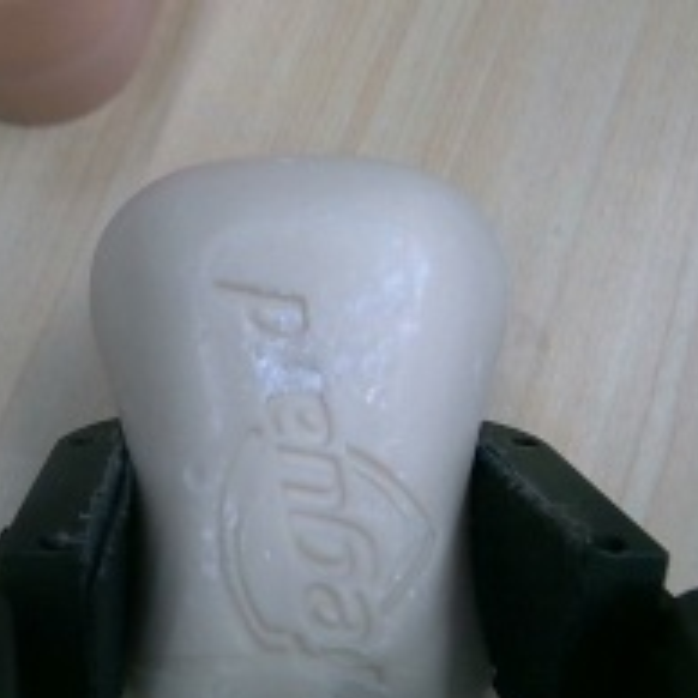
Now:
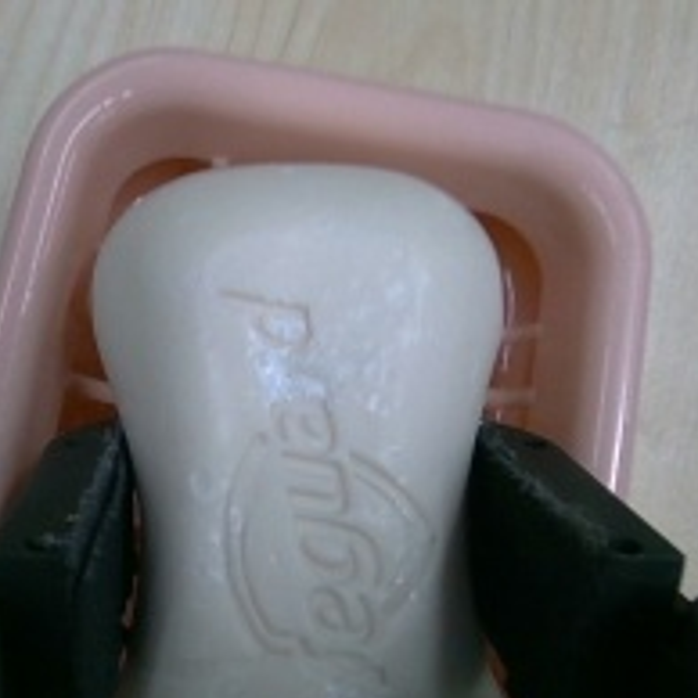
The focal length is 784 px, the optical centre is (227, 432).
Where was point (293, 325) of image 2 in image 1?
moved
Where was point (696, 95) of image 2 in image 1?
out of view
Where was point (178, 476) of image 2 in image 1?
moved
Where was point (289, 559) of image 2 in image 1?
moved
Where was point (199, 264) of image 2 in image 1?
moved
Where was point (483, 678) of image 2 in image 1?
on the gripper
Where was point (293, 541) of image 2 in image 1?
moved
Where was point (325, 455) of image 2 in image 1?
moved
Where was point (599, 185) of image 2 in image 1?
out of view
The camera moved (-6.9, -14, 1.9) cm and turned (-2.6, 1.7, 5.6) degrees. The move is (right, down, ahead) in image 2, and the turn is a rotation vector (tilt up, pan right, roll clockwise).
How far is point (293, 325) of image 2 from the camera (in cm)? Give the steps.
In image 1: it moved, so can't triangulate
Estimated depth ≈ 7.5 cm
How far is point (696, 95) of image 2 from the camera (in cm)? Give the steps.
In image 1: out of view, so can't triangulate
Estimated depth ≈ 13.9 cm
